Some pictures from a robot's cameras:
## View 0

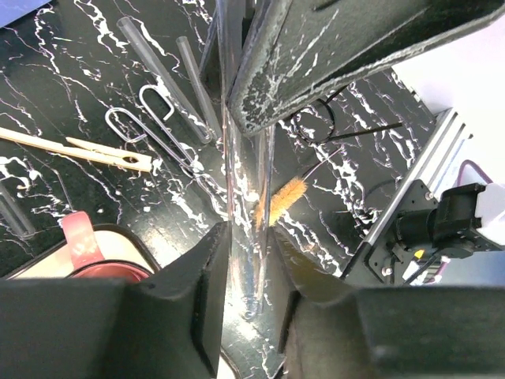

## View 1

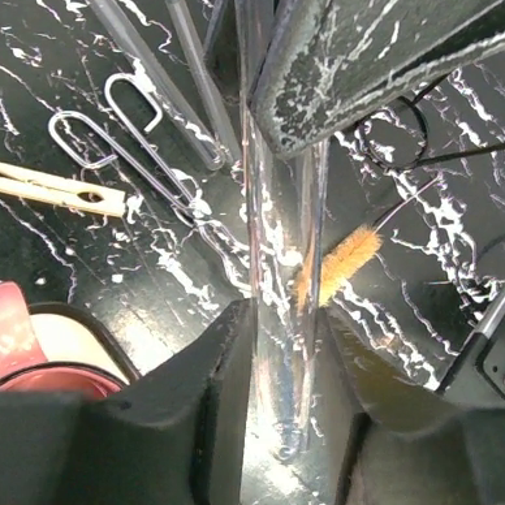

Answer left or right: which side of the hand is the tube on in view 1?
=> left
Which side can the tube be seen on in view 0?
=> left
